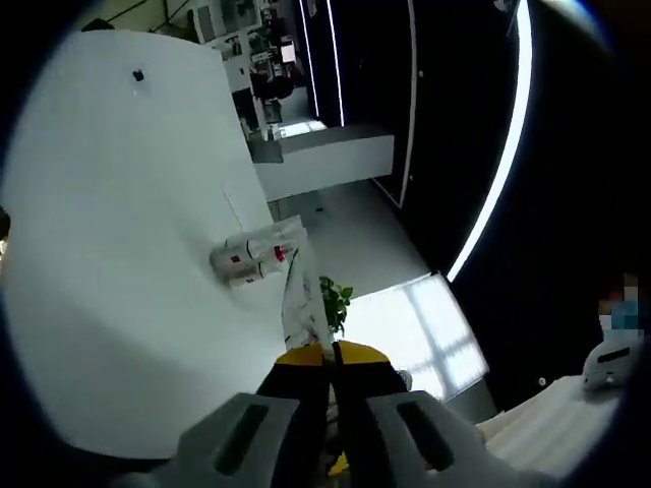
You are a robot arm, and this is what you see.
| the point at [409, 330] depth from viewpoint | 7.8ft |
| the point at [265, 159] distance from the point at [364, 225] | 6.4ft |
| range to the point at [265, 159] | 6.6ft |
